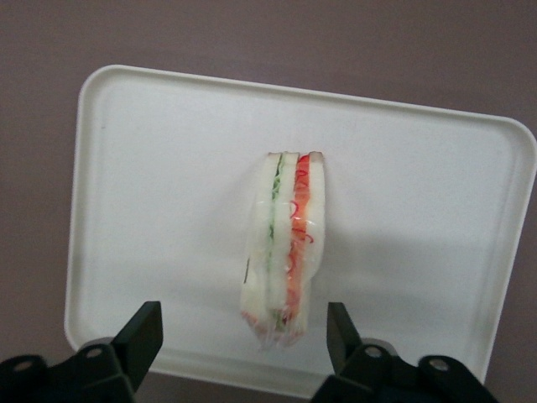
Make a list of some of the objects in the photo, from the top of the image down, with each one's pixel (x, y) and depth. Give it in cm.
white plastic tray: [426, 206], 27.4 cm
wrapped sandwich: [285, 246], 20.2 cm

